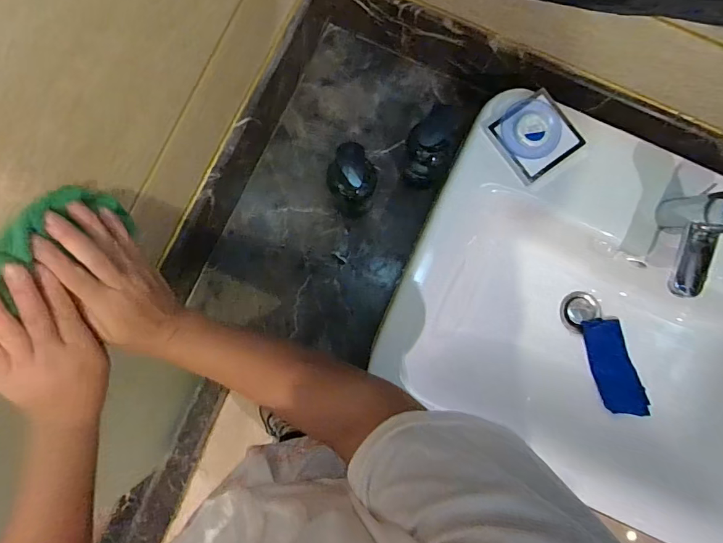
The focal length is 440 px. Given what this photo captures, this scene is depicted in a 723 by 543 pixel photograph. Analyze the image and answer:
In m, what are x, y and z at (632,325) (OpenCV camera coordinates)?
(0.432, 0.086, 0.697)

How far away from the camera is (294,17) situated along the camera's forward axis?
1.851ft

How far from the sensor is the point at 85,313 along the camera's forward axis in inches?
14.41

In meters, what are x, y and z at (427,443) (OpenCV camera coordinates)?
(0.045, 0.118, 0.298)

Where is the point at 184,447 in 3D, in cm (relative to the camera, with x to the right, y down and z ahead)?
(-48.2, 48.1, 119.2)

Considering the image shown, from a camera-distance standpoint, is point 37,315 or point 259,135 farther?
point 259,135

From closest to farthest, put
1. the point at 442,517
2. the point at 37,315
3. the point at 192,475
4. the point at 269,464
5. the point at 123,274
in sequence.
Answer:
1. the point at 442,517
2. the point at 37,315
3. the point at 123,274
4. the point at 269,464
5. the point at 192,475

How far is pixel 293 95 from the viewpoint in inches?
25.90

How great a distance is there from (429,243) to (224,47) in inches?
12.54

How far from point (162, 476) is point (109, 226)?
3.767ft

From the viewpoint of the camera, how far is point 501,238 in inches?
23.54

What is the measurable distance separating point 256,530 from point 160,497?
1.191m

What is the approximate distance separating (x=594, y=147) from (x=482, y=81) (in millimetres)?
188

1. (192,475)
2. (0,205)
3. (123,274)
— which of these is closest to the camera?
(0,205)

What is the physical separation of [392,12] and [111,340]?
53.1 centimetres

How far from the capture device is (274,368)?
0.405 metres

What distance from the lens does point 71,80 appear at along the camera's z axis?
1.001 ft

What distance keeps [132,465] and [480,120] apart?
1304 mm

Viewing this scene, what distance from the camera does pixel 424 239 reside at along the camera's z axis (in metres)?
0.549

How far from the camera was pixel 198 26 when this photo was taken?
1.327ft

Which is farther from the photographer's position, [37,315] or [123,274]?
[123,274]

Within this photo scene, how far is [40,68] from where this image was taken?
0.915 ft

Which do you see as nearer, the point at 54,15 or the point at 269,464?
the point at 54,15
